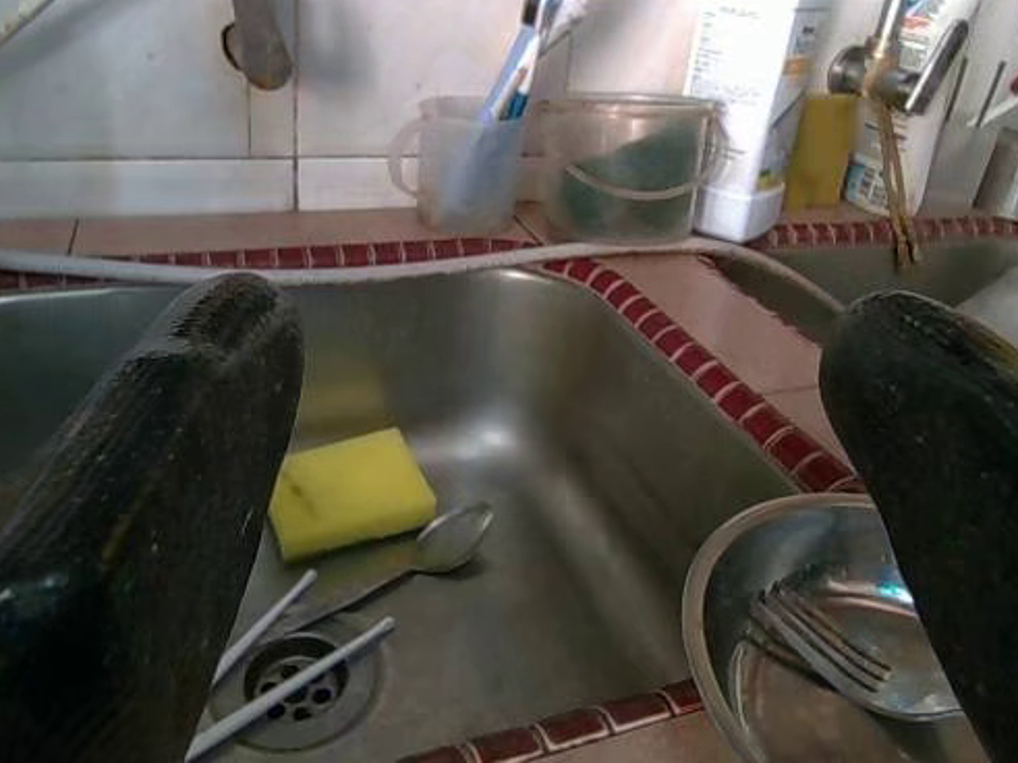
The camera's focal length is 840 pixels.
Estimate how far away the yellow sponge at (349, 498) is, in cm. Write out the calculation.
Real span ≈ 6.3 cm
Opposite edges: (335, 444), (361, 540)
Apparent span = √((361 - 335)² + (540 - 444)²) = 99 px
Depth = focal length × real span / apparent span = 840 × 6.3 / 99 = 53.5 cm
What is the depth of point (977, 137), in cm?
68.9
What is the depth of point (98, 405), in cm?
6.8
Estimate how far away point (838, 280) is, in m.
0.651
